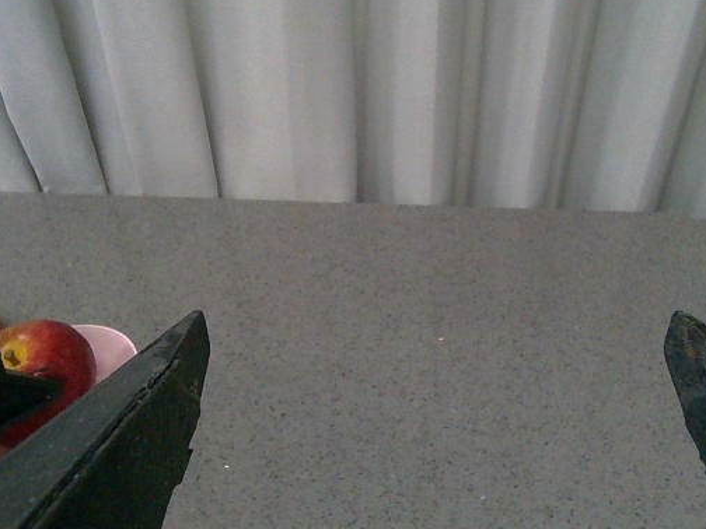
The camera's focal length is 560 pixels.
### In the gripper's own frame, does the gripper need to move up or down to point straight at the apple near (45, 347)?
down

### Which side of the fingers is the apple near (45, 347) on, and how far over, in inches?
9.3 inches to the left

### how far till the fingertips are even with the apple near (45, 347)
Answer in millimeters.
197 millimeters

